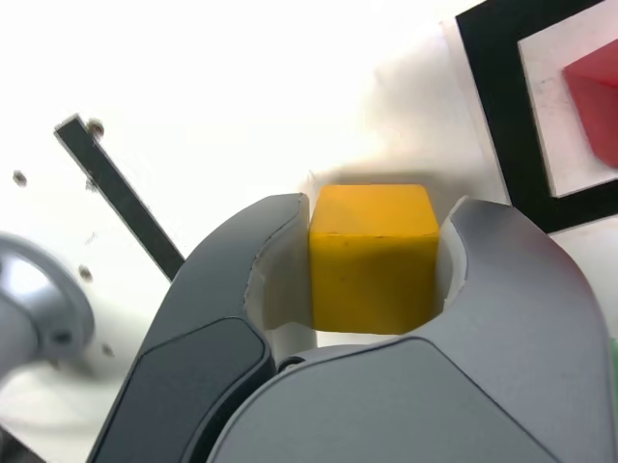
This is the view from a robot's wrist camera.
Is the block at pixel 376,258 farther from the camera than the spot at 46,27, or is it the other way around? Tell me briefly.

The spot at 46,27 sits farther back.

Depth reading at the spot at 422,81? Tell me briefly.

Looks like 15.3 centimetres.

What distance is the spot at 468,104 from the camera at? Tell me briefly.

I'd estimate 15.4 centimetres.

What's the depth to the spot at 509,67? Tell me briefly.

The depth is 14.5 centimetres.

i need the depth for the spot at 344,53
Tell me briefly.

The camera is 15.2 centimetres from the spot at 344,53.

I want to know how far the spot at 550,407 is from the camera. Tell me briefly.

I'd estimate 5.2 centimetres.

